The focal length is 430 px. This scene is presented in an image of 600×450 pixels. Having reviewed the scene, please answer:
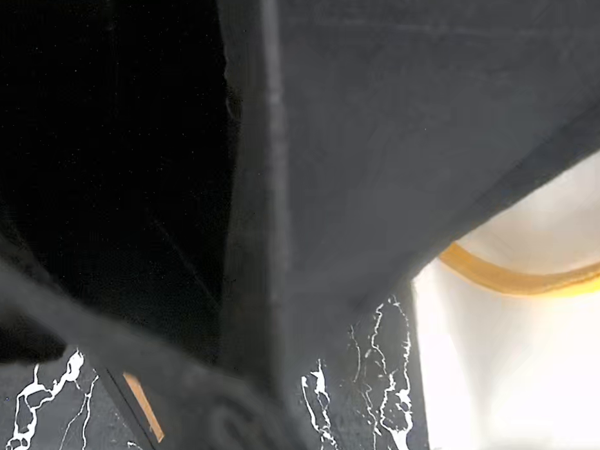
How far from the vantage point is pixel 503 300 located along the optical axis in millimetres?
277

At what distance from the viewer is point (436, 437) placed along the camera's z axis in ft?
1.117

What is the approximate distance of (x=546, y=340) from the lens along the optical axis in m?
0.247

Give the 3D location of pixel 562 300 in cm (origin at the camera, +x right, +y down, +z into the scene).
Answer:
(12.0, 3.5, 23.5)

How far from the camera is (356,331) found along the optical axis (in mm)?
361

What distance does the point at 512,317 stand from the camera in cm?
26.9

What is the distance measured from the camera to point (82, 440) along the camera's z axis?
0.284 meters

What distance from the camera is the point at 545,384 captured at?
251 millimetres

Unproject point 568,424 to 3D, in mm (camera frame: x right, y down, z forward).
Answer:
(128, 94, 241)

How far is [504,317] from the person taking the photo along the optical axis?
27.8 cm

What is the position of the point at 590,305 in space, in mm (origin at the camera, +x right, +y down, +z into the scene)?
(125, 35, 223)

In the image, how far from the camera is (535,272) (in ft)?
0.780
